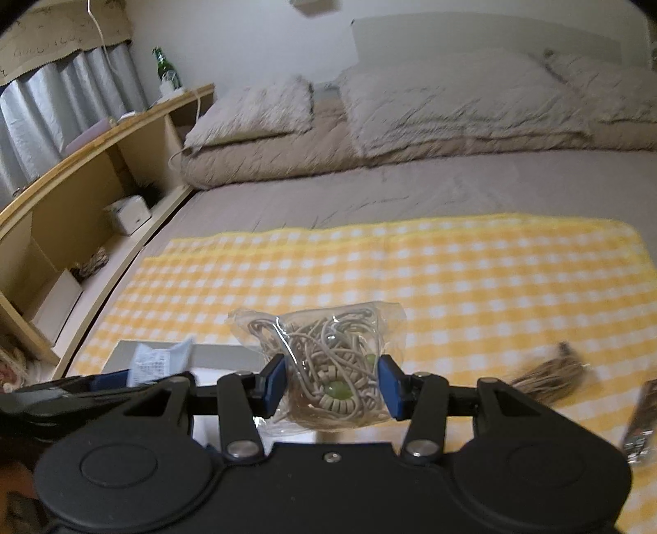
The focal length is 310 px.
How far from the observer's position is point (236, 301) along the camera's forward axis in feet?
1.520

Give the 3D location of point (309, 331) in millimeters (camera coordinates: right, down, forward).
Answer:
(-13, 23, 149)

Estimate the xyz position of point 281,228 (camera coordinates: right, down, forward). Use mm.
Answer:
(-109, -113, 592)

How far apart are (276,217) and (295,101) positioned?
0.399m

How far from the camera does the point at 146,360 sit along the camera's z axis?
0.768ft

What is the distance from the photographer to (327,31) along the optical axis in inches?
30.77

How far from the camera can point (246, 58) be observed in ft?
2.821

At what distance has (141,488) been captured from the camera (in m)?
0.037

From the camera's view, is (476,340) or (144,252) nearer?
(476,340)

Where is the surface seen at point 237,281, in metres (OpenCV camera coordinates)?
(-0.168, -0.007, 0.497)

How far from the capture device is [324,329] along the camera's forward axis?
0.488ft

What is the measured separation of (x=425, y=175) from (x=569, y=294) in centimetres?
42.0

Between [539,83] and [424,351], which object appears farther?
[539,83]

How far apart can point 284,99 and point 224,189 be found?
1.023 ft

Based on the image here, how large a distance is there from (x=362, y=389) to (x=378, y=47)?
110.4cm

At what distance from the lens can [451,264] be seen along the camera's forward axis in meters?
0.415

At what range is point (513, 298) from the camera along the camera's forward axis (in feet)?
1.134

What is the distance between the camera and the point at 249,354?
0.336m

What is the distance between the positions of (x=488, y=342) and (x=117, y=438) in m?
0.347

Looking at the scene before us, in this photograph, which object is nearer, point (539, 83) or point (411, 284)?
point (411, 284)

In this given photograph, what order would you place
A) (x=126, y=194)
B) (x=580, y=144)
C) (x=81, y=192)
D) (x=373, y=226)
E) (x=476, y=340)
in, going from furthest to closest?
(x=126, y=194)
(x=81, y=192)
(x=580, y=144)
(x=373, y=226)
(x=476, y=340)

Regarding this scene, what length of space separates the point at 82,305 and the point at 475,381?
28.96 inches

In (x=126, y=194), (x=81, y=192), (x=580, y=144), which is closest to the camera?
(x=580, y=144)
